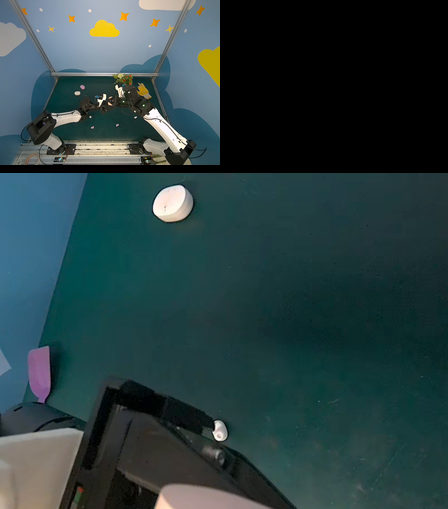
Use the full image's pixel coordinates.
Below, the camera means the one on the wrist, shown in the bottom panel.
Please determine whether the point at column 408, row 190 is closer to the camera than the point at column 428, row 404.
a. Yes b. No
b.
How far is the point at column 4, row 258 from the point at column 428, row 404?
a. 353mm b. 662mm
b.
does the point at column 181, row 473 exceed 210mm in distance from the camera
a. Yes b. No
b.
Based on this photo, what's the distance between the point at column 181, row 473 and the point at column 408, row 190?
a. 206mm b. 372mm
b.
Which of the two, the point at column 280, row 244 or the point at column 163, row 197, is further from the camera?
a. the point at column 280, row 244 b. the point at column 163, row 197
b.
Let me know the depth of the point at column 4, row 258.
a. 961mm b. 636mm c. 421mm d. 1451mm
b.
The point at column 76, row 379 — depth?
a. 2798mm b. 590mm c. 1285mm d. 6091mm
b.
